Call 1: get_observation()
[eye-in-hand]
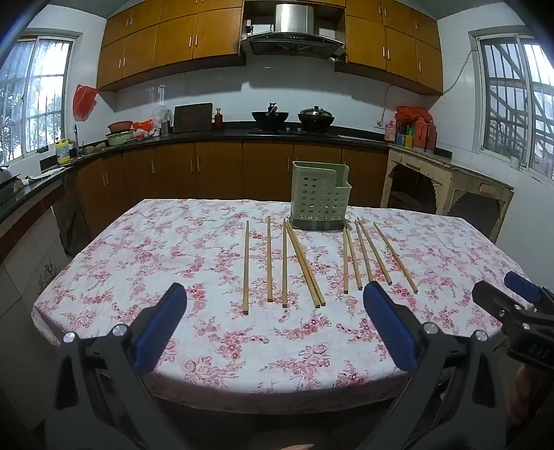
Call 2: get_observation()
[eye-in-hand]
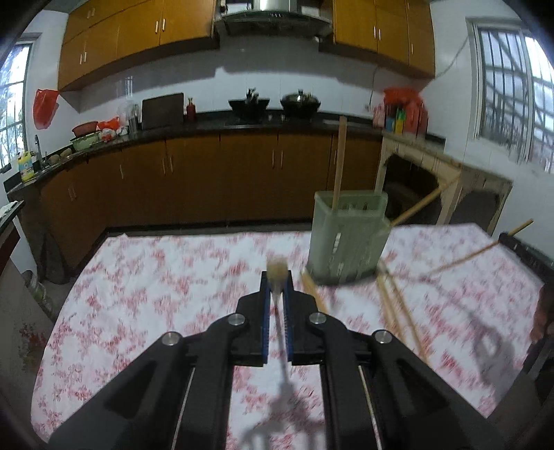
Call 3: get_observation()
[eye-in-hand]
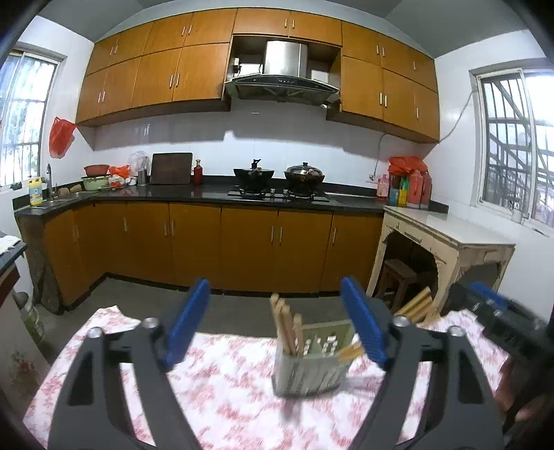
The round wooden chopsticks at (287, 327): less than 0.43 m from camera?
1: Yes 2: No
1
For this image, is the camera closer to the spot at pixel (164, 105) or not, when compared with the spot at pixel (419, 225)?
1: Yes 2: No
2
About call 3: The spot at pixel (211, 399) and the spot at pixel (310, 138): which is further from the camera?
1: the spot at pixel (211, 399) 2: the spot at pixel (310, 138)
2
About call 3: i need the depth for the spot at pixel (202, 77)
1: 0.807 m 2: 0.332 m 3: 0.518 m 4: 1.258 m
4
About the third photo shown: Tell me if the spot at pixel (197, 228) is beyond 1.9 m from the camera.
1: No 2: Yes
1
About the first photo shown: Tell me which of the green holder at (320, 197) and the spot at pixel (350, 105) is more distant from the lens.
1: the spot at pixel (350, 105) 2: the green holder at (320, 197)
1
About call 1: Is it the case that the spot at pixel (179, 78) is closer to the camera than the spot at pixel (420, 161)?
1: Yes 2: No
2
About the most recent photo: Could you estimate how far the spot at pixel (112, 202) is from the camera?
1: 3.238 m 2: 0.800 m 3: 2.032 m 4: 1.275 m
4
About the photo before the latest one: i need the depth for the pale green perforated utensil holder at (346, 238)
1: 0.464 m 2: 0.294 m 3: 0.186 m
2
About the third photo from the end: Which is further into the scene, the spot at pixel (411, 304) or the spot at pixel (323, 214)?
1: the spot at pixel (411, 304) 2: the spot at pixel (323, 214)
2
